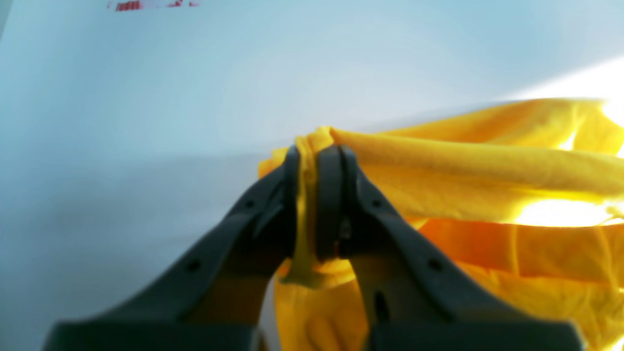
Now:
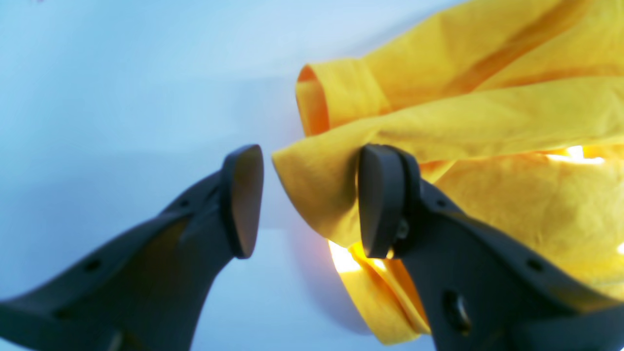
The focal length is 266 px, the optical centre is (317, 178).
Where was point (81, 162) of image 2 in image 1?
[127, 138]
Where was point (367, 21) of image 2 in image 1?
[385, 44]
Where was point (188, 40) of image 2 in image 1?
[241, 48]
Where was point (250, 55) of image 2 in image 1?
[289, 62]
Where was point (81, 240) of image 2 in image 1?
[109, 208]
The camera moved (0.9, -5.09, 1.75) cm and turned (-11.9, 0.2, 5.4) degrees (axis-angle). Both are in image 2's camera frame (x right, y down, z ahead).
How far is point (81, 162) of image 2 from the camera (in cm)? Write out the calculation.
Same point in image 1: (127, 138)
Lens distortion: small
With the camera's turn undone = (127, 138) rotated by (11.9, -0.2, -5.4) degrees = (111, 98)
Parallax in y = 98 - 162 = -64 px
Pixels from centre = 98 - 178 = -80 px
Depth = (focal length × move down - pixels from centre × move ahead) / parallax = (266 × (-5.09) - (-80) × 1.75) / (-64) = (-1353.94 - (-140)) / (-64) = -1213.94 / (-64) = 19.0 cm
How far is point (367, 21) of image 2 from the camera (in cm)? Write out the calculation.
Same point in image 1: (385, 44)
Lens distortion: small
With the camera's turn undone = (385, 44) rotated by (11.9, -0.2, -5.4) degrees = (376, -41)
Parallax in y = -41 - 21 = -62 px
Pixels from centre = -41 - 178 = -219 px
Depth = (focal length × move down - pixels from centre × move ahead) / parallax = (266 × (-5.09) - (-219) × 1.75) / (-62) = (-1353.94 - (-383.25)) / (-62) = -970.69 / (-62) = 15.7 cm
